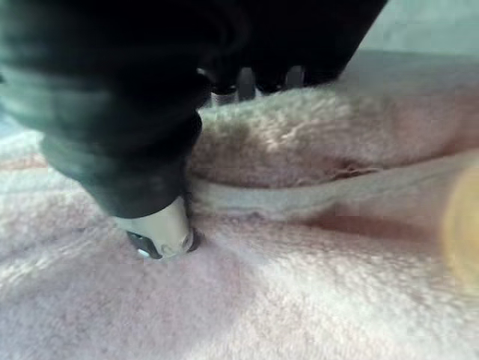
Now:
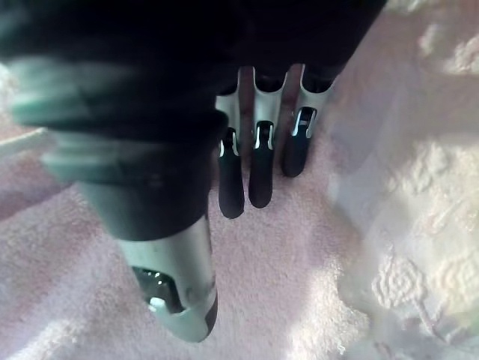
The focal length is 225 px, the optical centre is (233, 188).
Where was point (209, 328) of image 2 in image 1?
on the gripper
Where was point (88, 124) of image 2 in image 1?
on the gripper
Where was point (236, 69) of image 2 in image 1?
on the gripper
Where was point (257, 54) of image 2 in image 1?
on the gripper
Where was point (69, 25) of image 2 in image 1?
on the gripper
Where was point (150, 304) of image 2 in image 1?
on the gripper
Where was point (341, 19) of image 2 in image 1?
on the gripper
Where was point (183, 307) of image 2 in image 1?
on the gripper
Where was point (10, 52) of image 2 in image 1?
on the gripper
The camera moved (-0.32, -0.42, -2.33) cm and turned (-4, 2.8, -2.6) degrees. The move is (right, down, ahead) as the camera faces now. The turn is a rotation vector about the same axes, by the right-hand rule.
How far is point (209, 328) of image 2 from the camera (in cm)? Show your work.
Match in image 1: it moves with the camera, so can't triangulate
Estimated depth ≈ 8.5 cm
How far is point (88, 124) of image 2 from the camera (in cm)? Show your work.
Match in image 1: it moves with the camera, so can't triangulate
Estimated depth ≈ 4.5 cm
